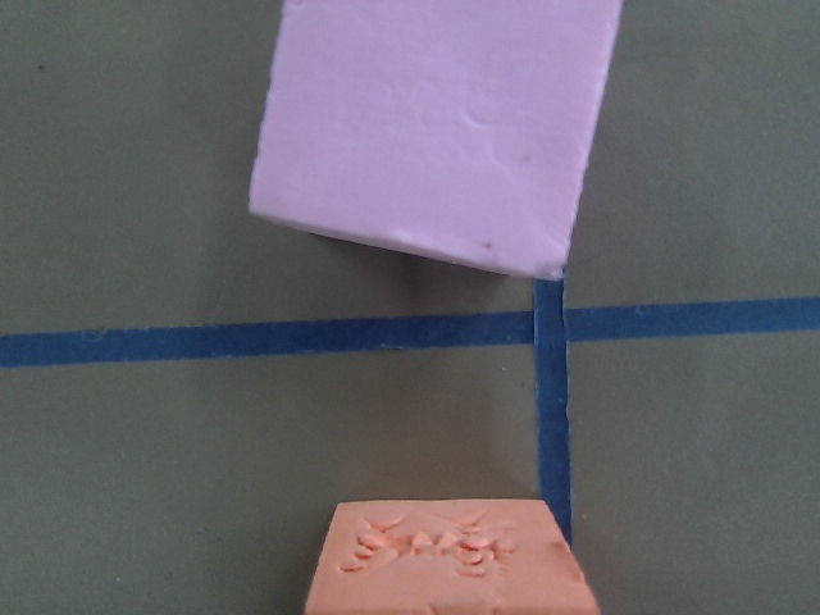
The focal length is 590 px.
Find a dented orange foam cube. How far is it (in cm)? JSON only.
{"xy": [449, 556], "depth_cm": 13.7}
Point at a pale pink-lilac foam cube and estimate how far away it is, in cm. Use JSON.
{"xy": [428, 127], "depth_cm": 11.2}
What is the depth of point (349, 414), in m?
0.177
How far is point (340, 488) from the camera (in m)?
0.179
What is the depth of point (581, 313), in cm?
17.5
